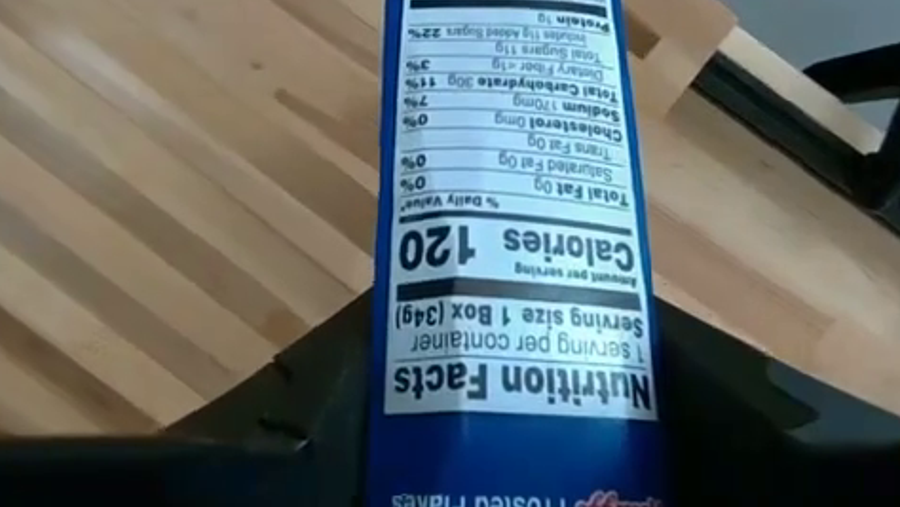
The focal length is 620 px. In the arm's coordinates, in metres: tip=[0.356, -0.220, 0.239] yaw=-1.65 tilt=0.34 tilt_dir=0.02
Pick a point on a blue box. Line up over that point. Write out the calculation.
Blue box: pixel (506, 219)
Where the gripper would land: (506, 304)
Offset right in the image: about -0.001 m
Offset up in the image: about 0.017 m
Image right, in the arm's axes = (cos(yaw), sin(yaw)) = (cos(-1.65), sin(-1.65)) = (-0.079, -0.997)
Image up, in the arm's axes = (-sin(yaw), cos(yaw)) = (0.997, -0.079)
Move = offset right * image right + offset up * image up = -0.001 * (-0.079, -0.997) + 0.017 * (0.997, -0.079) = (0.017, 0.000) m
Target = tip + move = (0.356, -0.220) + (0.017, 0.000) = (0.373, -0.220) m
Length of the move = sqrt(0.017^2 + 0.000^2) = 0.017 m
Lined up already (within 0.02 m)? 0.017 < 0.02, so yes
